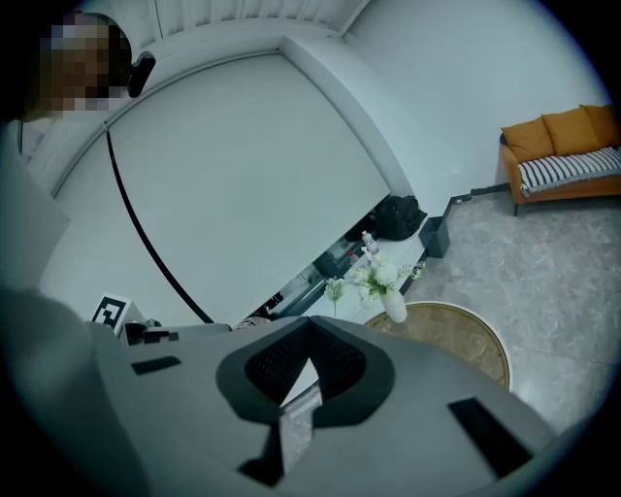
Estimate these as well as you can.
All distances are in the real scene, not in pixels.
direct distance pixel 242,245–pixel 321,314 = 67.9 cm
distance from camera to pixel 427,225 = 114.9 cm
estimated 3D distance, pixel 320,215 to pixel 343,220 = 19.3 cm
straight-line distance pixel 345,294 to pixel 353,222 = 53.5 cm
